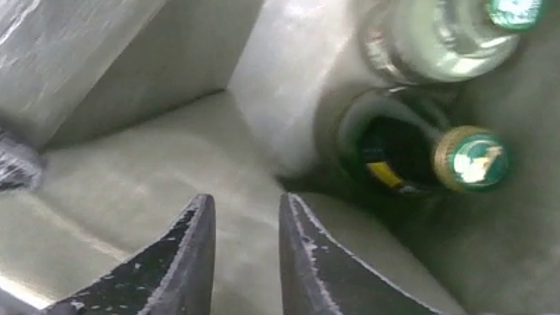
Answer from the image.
Query: Suppose the green bottle at (397, 144) moved straight down the image without any sideways drift. Would it end up in the left half of the frame?
Result: no
Query: After giving the photo a quarter turn to the left, is the gripper below or above the green-capped bottle at (450, 28)?
Result: below
